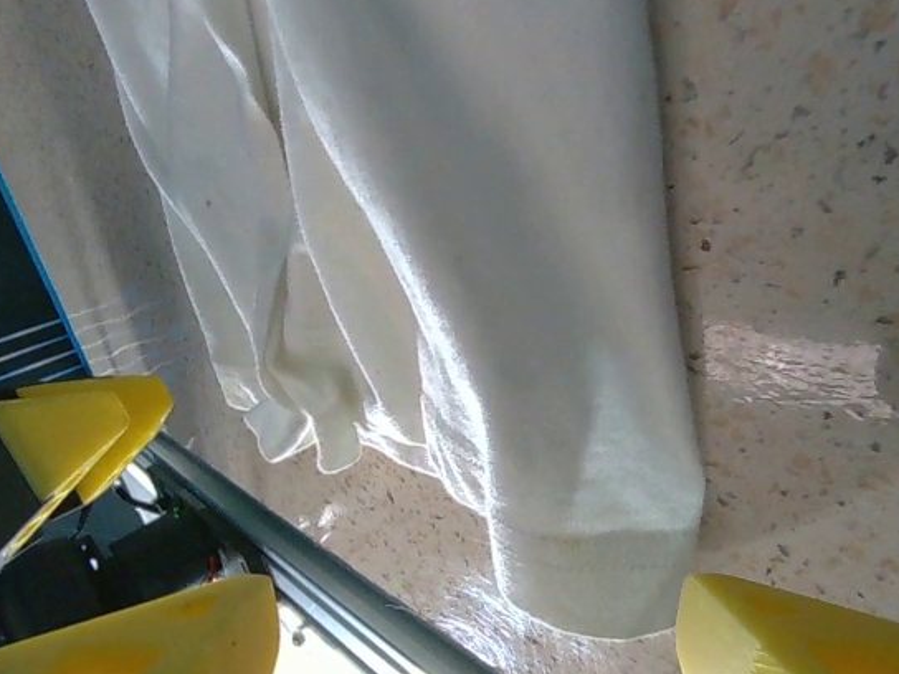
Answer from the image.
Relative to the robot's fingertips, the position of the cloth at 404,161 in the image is higher.
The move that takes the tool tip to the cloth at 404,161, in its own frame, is 14 mm to the left, 52 mm up and 64 mm forward.
